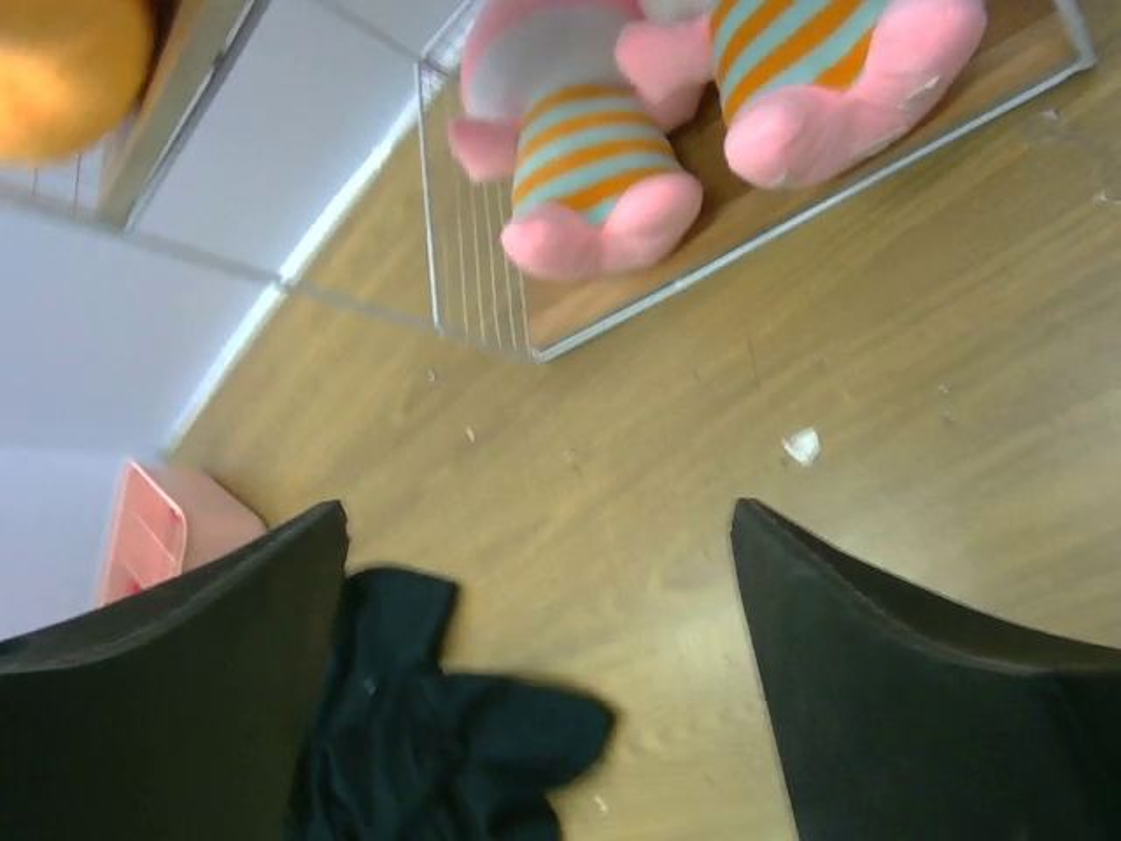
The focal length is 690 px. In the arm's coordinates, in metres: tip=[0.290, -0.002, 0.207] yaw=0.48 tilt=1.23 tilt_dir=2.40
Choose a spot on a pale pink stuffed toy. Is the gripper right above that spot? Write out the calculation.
Pale pink stuffed toy: at (605, 200)
Going straight down, the gripper lands at: (879, 540)
Error right in the picture ≈ -0.079 m
Error up in the picture ≈ 0.156 m
Picture right, in the arm's axes = (cos(yaw), sin(yaw)) = (cos(0.48), sin(0.48)) = (0.887, 0.462)
Picture up, in the arm's axes = (-sin(yaw), cos(yaw)) = (-0.462, 0.887)
Move = error right · picture right + error up · picture up = -0.079 · (0.887, 0.462) + 0.156 · (-0.462, 0.887) = (-0.142, 0.102) m
Goal = tip + move = (0.290, -0.002) + (-0.142, 0.102) = (0.148, 0.100) m
Distance to move = √((-0.142)² + 0.102²) = 0.175 m
Lined up (within 0.02 m)? 0.175 ≥ 0.02, so no
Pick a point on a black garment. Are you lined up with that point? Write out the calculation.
Black garment: at (417, 754)
Going straight down, the gripper lands at: (879, 540)
Error right in the picture ≈ -0.293 m
Error up in the picture ≈ -0.125 m
Picture right, in the arm's axes = (cos(yaw), sin(yaw)) = (cos(0.48), sin(0.48)) = (0.887, 0.462)
Picture up, in the arm's axes = (-sin(yaw), cos(yaw)) = (-0.462, 0.887)
Move = error right · picture right + error up · picture up = -0.293 · (0.887, 0.462) + (-0.125) · (-0.462, 0.887) = (-0.202, -0.246) m
Goal = tip + move = (0.290, -0.002) + (-0.202, -0.246) = (0.088, -0.248) m
Distance to move = √((-0.202)² + (-0.246)²) = 0.318 m
Lined up (within 0.02 m)? 0.318 ≥ 0.02, so no
